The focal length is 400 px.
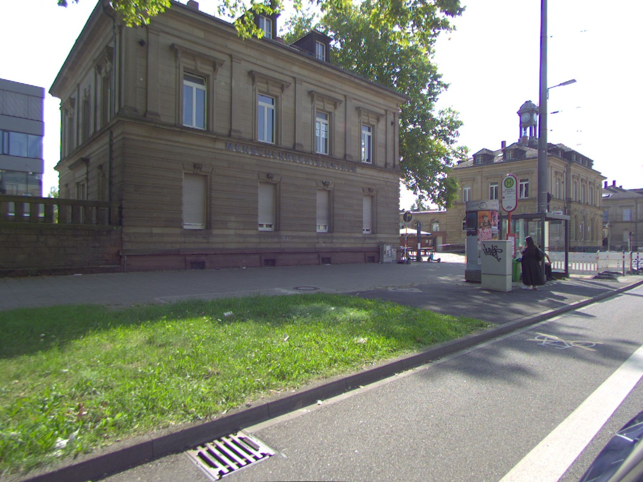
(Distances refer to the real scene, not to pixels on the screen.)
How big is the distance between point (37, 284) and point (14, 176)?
37730mm

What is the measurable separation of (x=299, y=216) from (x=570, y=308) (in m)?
12.0

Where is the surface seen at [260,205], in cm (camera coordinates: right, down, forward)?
(-275, -152, 1783)

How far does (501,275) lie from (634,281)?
24.7ft

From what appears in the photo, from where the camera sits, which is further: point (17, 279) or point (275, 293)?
point (17, 279)

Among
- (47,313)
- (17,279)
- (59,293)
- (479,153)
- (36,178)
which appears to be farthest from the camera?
(479,153)

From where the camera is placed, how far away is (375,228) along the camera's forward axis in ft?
75.1

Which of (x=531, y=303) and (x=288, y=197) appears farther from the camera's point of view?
(x=288, y=197)

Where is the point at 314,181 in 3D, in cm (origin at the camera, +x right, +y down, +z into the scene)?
(-37, -282, 1954)

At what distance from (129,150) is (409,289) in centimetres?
1048

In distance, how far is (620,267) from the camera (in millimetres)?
21107

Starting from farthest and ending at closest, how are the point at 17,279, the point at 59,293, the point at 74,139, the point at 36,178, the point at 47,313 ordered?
the point at 36,178
the point at 74,139
the point at 17,279
the point at 59,293
the point at 47,313

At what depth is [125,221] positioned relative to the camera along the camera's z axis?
1364cm

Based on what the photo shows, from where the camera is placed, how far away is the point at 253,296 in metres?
8.58

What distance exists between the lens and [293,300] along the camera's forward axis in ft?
27.2

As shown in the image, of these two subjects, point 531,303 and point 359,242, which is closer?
point 531,303

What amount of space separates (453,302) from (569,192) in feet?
150

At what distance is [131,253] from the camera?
13.7 meters

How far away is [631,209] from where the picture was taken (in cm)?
7742

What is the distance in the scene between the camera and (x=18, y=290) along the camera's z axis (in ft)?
29.8

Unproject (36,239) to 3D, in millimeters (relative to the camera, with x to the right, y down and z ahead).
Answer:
(-8753, -56, 11939)

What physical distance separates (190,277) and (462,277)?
9872mm

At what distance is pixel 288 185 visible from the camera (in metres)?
18.5
